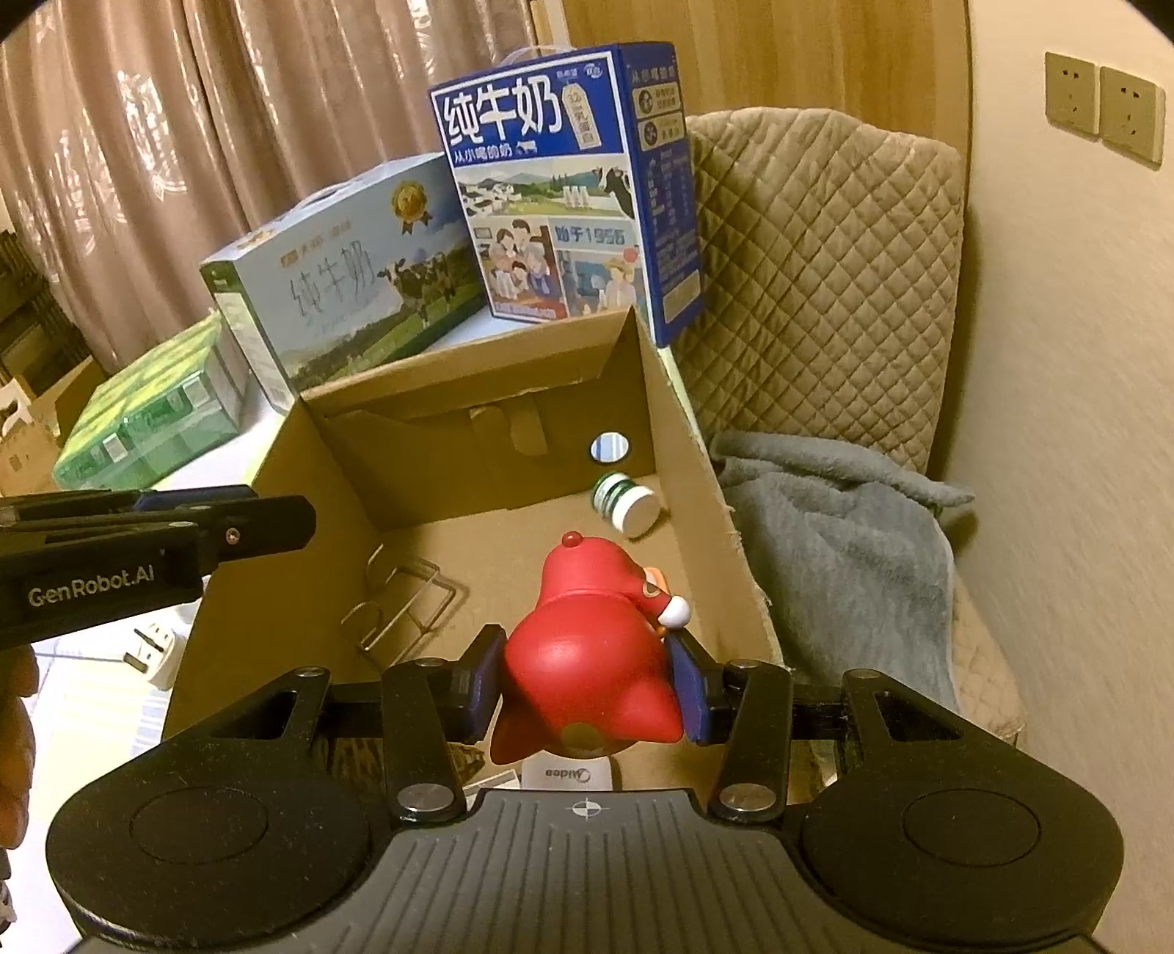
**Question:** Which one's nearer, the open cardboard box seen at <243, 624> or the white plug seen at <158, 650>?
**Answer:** The open cardboard box.

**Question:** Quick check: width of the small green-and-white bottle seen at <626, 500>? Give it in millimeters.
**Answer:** Roughly 31 mm.

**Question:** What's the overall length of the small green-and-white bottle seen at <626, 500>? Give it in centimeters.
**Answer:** Roughly 4.5 cm.

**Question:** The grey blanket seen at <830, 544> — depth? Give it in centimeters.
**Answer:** Roughly 57.5 cm.

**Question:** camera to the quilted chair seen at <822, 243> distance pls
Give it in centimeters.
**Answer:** Roughly 52.7 cm.

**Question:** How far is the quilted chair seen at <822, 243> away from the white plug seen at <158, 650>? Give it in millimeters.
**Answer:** Roughly 756 mm.

